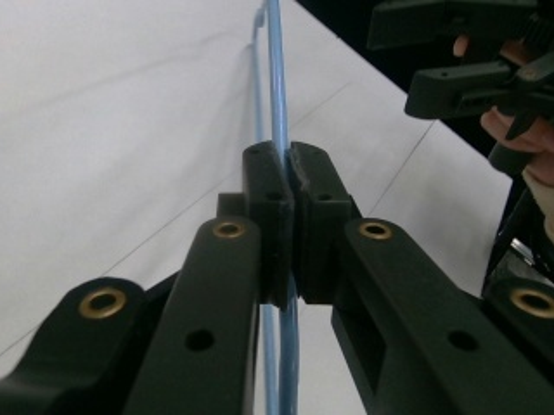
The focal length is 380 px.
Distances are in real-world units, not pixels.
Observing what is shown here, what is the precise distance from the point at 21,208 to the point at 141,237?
6.0 centimetres

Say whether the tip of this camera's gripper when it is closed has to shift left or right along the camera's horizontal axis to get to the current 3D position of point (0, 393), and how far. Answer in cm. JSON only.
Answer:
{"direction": "left", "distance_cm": 3.1}

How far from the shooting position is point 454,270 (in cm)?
30.7

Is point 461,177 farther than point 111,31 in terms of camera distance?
Yes

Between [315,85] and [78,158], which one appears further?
[315,85]

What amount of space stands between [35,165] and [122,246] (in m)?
0.066

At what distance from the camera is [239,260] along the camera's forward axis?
0.233ft

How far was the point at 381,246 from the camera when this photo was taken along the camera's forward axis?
7.6cm

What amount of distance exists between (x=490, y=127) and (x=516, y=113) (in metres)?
0.072

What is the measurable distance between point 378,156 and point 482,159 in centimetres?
15.7

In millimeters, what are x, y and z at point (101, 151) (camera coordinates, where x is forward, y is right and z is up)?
(220, -106, 34)

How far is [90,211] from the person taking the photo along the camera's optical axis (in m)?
0.197

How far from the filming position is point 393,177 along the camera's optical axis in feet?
1.108

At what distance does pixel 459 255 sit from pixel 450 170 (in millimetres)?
103

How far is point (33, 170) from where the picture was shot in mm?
195

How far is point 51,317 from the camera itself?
0.187 ft

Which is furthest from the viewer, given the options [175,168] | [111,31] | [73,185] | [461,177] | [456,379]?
[461,177]

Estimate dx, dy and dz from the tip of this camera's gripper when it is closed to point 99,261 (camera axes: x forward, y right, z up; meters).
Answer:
(0.078, -0.089, -0.032)

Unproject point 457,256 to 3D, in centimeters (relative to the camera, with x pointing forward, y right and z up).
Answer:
(31.8, 14.9, -4.1)

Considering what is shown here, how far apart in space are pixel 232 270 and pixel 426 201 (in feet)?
1.003

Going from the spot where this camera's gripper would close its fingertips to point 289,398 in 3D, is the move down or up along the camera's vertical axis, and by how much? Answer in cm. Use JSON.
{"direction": "down", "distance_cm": 5.7}

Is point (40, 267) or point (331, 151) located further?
point (331, 151)

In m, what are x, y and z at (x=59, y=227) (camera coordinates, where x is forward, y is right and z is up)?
(0.186, -0.112, -0.010)

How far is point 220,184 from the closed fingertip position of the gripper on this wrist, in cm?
14.5

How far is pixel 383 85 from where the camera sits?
0.418 meters

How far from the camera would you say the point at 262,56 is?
1.137 ft

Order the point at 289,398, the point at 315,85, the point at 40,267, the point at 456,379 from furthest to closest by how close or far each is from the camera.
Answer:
the point at 315,85 → the point at 40,267 → the point at 289,398 → the point at 456,379
